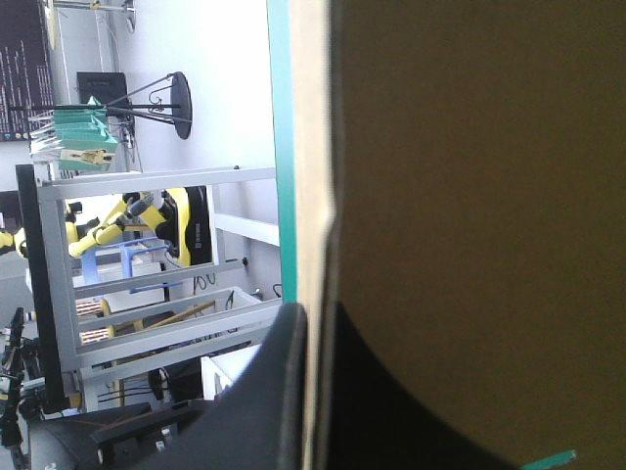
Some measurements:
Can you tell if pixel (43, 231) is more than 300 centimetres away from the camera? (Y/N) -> N.
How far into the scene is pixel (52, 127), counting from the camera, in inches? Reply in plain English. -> Pixel (52, 127) has a depth from the camera of 127.8 inches.
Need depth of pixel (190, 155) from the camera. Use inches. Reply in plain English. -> From where the picture was taken, pixel (190, 155) is about 132.4 inches away.
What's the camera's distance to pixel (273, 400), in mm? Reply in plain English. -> Seen from the camera, pixel (273, 400) lies at a depth of 75 millimetres.
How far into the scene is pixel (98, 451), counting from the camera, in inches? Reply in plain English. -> The range from the camera to pixel (98, 451) is 48.9 inches.
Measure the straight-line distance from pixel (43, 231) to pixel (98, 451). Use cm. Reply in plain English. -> Pixel (43, 231) and pixel (98, 451) are 64.0 centimetres apart.
